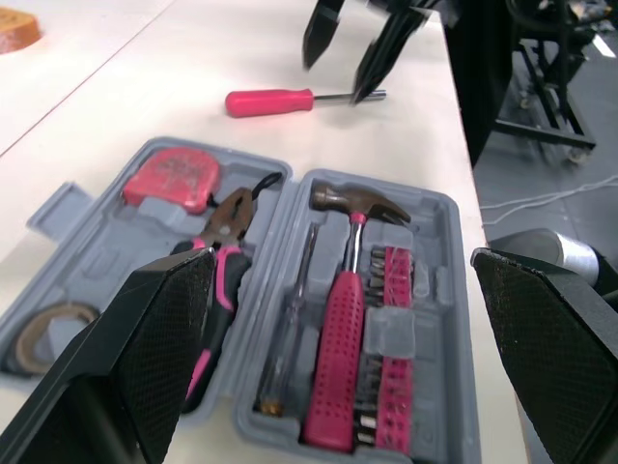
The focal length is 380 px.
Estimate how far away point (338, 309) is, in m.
0.223
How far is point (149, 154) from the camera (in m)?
0.295
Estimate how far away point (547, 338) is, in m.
0.071
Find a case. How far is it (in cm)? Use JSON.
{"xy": [108, 237], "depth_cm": 24.6}
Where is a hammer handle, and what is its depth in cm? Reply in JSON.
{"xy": [329, 424], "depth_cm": 18.0}
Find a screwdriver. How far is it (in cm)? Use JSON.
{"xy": [243, 103], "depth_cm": 35.5}
